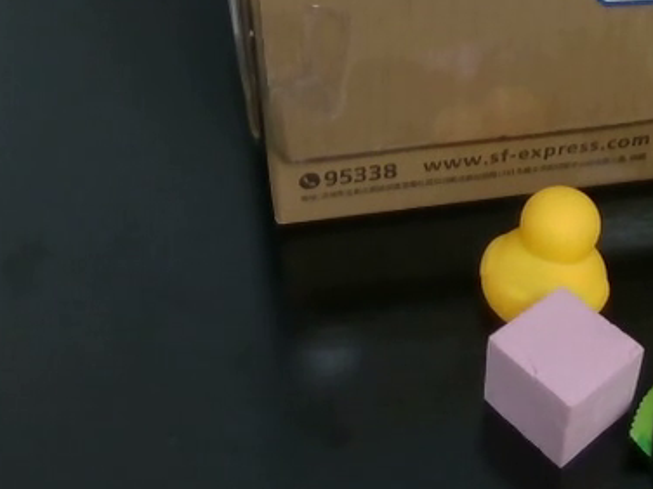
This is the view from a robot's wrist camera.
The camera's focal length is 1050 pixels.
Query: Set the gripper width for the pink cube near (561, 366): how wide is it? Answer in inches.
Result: 1.9 in, roughly.
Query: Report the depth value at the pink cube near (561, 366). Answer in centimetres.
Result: Its depth is about 35.0 cm.
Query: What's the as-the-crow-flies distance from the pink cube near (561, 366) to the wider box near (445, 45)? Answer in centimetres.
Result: I'd say 12.0 cm.
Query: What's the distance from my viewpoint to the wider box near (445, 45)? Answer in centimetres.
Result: Estimated at 38.4 cm.
